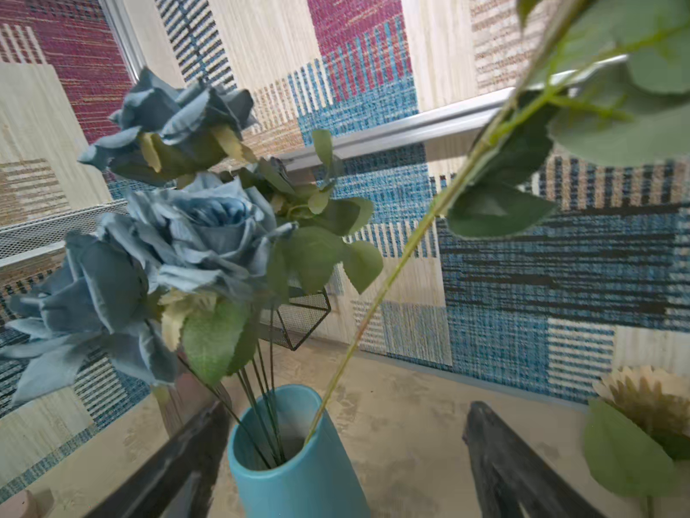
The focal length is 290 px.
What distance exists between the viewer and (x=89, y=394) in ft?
2.075

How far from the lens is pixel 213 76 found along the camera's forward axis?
56.4 centimetres

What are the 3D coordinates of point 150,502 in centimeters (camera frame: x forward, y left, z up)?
(5.9, 3.9, -4.5)

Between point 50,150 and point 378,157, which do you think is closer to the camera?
point 378,157

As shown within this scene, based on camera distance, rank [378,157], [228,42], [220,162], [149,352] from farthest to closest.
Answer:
[228,42], [378,157], [220,162], [149,352]

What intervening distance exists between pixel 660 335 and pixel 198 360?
490 millimetres

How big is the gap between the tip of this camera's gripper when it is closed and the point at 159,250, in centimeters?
10.9

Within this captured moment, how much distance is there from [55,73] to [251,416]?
0.768 m

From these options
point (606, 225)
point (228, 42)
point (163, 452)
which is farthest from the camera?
point (228, 42)

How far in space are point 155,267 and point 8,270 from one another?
664 mm

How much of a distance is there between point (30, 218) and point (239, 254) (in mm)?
696

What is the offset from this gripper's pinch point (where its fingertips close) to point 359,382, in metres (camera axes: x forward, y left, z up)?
(0.439, -0.028, -0.161)

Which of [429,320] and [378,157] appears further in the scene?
[429,320]

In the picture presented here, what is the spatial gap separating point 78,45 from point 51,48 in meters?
0.047

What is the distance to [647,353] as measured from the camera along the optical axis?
0.359 meters

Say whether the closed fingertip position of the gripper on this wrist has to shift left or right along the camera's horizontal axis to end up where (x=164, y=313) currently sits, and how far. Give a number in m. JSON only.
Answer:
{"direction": "left", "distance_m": 0.089}

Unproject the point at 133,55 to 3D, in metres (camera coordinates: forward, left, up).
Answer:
(0.661, 0.481, 0.434)

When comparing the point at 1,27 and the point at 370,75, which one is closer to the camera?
the point at 370,75

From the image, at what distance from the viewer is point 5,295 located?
534 mm

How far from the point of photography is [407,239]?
1.600ft

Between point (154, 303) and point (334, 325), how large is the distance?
1.758 feet

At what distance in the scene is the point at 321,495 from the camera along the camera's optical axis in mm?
192

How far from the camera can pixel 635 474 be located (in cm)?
30.9

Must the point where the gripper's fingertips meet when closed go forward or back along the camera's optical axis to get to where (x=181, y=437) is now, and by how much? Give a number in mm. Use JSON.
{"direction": "back", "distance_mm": 20}

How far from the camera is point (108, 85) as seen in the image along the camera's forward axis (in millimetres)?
647

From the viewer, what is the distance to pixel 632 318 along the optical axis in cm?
35.4

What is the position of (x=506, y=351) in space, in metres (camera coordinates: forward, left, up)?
(0.460, -0.254, -0.136)
